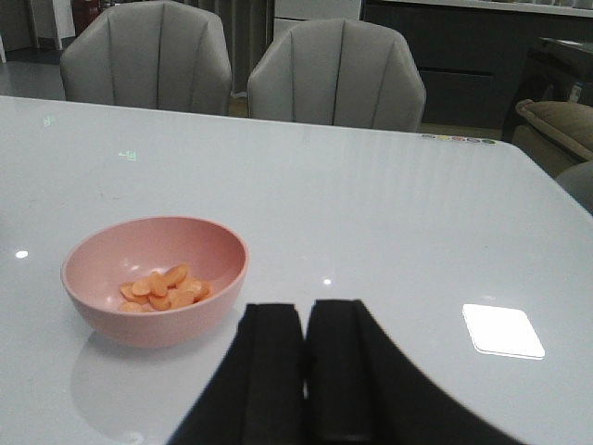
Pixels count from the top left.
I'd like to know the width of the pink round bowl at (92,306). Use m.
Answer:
~0.130 meters
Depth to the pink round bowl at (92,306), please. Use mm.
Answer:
~298 millimeters
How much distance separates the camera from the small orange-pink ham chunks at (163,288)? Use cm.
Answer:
~39.3 centimeters
